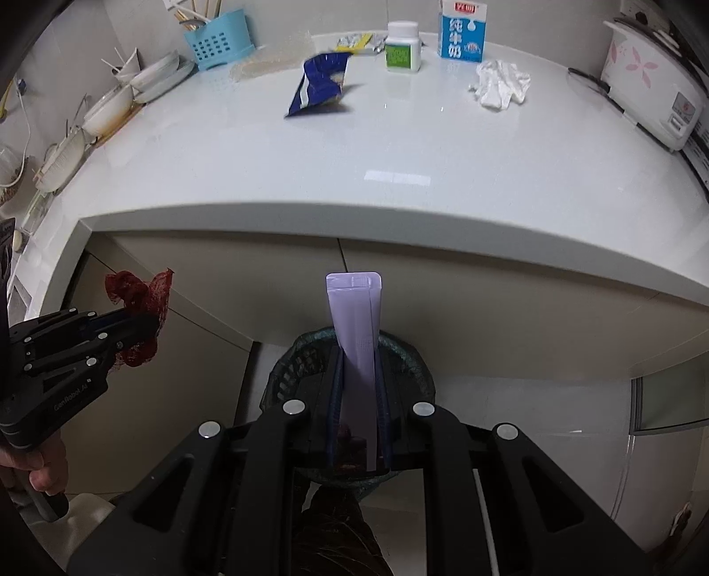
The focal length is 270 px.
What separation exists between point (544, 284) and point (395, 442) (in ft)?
0.780

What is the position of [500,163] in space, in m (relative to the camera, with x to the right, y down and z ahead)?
(0.105, -0.095, 0.172)

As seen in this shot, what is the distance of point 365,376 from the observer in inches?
4.94

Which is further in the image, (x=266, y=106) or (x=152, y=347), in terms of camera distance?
(x=266, y=106)

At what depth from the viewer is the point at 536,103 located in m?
0.221

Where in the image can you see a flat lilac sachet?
[355,319]

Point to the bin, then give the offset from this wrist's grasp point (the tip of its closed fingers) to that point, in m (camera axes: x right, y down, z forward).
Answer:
(288, 377), offset (-0.133, 0.123, 0.336)

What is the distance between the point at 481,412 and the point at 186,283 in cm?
95.0

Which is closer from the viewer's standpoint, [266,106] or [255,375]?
[266,106]

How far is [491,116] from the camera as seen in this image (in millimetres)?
203

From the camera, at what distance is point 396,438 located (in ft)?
0.220

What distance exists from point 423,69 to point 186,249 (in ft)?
1.278

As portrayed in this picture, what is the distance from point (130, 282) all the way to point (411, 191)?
0.206 metres

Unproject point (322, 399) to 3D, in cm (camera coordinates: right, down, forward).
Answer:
(-1.2, 3.5, 8.1)

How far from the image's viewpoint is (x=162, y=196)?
199 millimetres

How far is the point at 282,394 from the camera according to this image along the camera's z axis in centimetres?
45.6

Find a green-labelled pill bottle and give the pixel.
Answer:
[402, 48]

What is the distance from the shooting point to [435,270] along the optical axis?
0.253 meters

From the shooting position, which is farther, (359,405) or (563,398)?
(563,398)

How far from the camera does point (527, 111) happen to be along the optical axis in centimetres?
21.0
